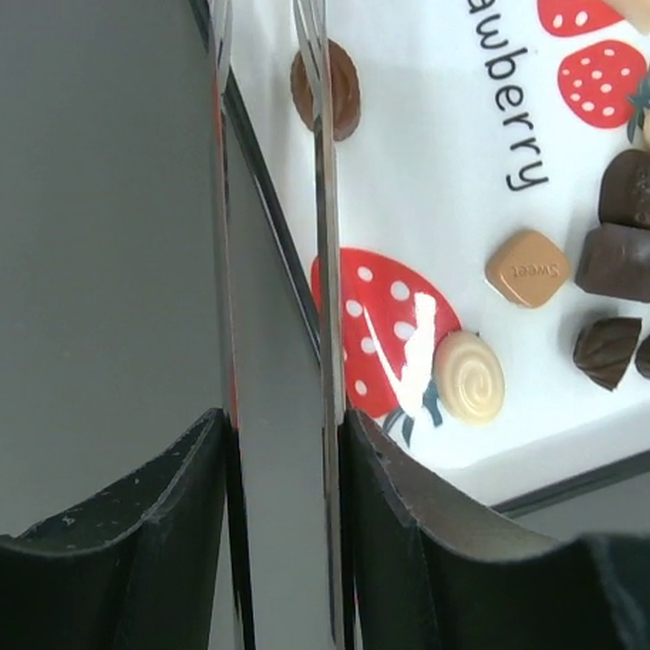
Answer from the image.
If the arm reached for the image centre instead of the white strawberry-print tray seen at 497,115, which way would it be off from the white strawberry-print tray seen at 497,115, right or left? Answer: left
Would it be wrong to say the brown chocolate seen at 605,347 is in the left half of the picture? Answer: yes
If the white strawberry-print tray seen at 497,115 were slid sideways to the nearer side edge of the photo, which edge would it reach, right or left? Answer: right
